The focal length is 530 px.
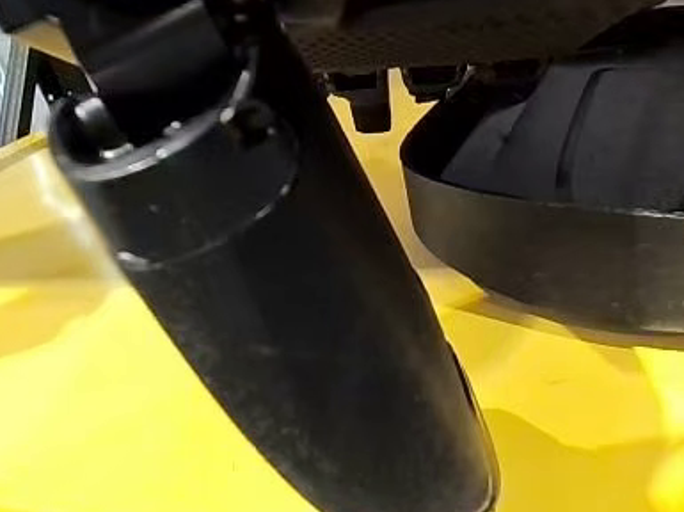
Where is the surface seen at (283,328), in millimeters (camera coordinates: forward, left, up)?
(67, 7, -9)

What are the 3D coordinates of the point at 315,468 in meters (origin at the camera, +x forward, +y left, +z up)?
(0.080, 0.004, -0.030)

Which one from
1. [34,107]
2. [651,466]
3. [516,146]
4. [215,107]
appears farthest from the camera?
[34,107]

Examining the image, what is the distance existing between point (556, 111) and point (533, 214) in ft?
0.466

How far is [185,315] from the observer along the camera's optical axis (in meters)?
0.066

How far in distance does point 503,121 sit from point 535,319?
0.125 m

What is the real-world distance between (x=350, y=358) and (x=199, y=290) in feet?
0.070

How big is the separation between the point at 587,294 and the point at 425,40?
10.0 cm

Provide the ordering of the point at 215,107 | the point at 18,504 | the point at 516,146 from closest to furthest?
the point at 215,107
the point at 18,504
the point at 516,146

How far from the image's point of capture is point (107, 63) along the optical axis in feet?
0.188

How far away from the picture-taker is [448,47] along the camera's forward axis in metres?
0.070

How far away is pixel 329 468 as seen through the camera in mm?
80

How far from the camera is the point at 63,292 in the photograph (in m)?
0.255

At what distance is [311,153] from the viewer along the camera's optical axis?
0.062m

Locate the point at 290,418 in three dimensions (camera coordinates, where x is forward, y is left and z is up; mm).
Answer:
(74, 7, -21)

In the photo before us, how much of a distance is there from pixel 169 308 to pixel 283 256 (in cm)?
1.5

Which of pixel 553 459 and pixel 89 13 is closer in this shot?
pixel 89 13

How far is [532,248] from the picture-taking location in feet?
0.477

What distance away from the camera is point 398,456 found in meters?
0.081

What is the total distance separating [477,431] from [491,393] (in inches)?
2.35

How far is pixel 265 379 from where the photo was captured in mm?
70

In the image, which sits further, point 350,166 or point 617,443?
point 617,443

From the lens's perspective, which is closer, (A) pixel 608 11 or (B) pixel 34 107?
(A) pixel 608 11
